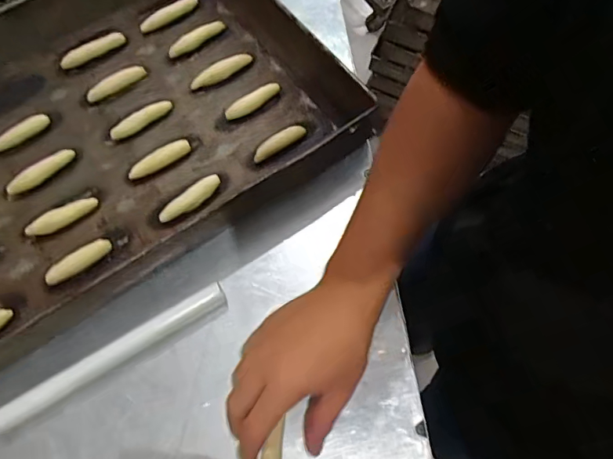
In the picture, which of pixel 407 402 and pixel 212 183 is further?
pixel 212 183

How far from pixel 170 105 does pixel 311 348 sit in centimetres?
33.6

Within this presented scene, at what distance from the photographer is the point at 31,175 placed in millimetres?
484

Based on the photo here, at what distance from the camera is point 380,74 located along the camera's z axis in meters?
1.22

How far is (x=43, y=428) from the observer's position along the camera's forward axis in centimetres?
38.9

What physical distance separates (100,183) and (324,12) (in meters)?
0.34

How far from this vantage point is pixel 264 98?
0.52m

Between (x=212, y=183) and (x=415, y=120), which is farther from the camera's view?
(x=212, y=183)

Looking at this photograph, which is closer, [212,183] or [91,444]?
[91,444]

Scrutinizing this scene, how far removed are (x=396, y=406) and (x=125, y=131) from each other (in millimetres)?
391

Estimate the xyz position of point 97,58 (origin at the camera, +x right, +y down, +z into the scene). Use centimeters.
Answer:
(-25.2, -20.7, 55.9)

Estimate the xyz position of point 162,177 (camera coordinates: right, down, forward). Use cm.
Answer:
(-15.2, -5.5, 48.9)

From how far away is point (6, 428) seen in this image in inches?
14.88

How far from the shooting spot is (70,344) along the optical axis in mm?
431

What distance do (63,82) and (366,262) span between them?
43.6cm

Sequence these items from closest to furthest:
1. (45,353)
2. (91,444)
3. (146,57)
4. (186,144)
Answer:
1. (91,444)
2. (45,353)
3. (186,144)
4. (146,57)

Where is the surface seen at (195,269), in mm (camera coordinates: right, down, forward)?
(-108, 39, 451)

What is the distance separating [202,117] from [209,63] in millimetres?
74

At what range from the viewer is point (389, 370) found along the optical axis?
39.9cm

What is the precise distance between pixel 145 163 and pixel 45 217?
0.362 ft

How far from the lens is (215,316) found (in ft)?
1.39

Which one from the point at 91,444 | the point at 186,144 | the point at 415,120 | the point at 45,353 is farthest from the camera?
the point at 186,144

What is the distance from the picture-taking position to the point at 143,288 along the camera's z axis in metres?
0.44
